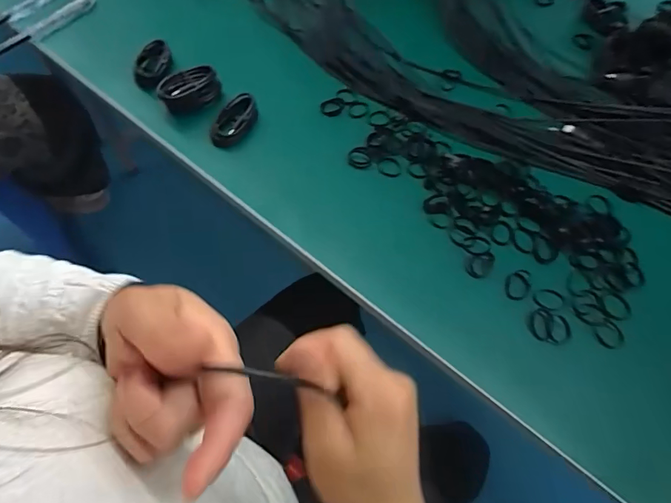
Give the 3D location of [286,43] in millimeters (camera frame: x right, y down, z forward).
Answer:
(-68, -285, 605)

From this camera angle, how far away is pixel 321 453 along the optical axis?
21.9cm

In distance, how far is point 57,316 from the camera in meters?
0.269

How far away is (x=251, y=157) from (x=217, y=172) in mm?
46

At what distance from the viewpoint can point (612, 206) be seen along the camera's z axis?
50.1 centimetres

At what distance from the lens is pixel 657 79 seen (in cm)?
55.6

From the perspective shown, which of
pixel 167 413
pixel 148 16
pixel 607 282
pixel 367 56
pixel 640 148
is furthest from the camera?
pixel 148 16

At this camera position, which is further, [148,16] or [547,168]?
[148,16]

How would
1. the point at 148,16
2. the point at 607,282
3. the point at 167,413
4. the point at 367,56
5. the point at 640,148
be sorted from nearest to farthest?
1. the point at 167,413
2. the point at 607,282
3. the point at 640,148
4. the point at 367,56
5. the point at 148,16

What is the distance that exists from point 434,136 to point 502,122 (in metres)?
0.084

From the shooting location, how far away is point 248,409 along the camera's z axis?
0.621 ft

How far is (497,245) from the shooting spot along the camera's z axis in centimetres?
47.0

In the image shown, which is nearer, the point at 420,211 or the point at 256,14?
the point at 420,211

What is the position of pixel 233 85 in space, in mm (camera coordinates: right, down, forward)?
(-139, -226, 596)

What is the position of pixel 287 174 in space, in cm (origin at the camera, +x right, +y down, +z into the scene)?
(-5.8, -9.3, 52.8)

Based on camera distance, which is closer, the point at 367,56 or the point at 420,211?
the point at 420,211

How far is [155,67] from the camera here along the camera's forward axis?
57.0cm

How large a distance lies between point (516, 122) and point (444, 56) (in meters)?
0.154

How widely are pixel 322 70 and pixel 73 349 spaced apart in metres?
0.460

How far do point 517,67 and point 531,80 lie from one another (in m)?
0.026

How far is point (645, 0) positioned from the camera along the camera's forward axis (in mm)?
668

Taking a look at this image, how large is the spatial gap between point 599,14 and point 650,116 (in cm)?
20.0

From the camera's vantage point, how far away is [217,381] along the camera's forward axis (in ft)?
0.629
